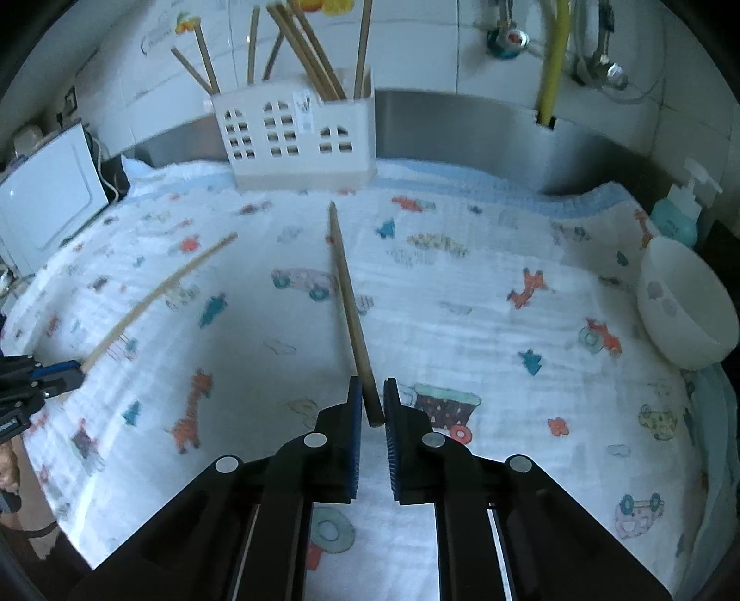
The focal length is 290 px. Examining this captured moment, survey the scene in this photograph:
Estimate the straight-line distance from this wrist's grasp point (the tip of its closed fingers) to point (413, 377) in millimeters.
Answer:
30

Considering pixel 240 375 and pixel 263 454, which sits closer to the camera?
pixel 263 454

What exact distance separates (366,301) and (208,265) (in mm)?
150

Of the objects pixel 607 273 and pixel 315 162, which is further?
pixel 315 162

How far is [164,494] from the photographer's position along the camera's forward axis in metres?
0.099

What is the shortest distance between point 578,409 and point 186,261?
0.331 meters

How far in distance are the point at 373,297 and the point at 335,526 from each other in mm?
139

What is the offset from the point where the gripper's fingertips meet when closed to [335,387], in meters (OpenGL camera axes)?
(-0.019, -0.002, -0.017)

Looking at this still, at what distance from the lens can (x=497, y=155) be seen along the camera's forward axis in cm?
30.8

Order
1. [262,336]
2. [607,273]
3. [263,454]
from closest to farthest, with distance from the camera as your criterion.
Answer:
[263,454] < [262,336] < [607,273]

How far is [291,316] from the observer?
0.590ft

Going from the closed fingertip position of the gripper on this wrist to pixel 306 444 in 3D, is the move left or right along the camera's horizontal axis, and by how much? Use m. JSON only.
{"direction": "left", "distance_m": 0.019}

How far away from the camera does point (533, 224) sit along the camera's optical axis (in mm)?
252

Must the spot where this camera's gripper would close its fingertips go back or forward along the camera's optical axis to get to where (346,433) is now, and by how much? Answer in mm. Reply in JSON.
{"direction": "back", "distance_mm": 46}

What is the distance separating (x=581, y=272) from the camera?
0.197m

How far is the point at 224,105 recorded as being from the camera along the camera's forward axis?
0.234 metres

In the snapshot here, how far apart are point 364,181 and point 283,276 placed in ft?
0.558

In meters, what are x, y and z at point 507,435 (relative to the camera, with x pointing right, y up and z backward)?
(0.070, -0.061, -0.122)

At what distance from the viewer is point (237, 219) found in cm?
27.4

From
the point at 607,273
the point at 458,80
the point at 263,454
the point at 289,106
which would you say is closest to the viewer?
the point at 263,454

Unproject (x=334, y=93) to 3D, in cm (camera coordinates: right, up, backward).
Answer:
(-3.5, 22.0, -21.9)

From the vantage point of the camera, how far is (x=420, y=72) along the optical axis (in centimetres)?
26.6

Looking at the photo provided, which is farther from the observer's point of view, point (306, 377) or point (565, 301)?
point (565, 301)

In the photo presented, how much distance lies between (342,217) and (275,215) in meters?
0.073

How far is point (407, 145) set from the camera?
0.334 meters

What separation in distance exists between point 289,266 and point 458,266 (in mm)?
130

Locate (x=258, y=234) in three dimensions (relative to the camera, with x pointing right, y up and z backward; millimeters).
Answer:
(-105, 77, -249)
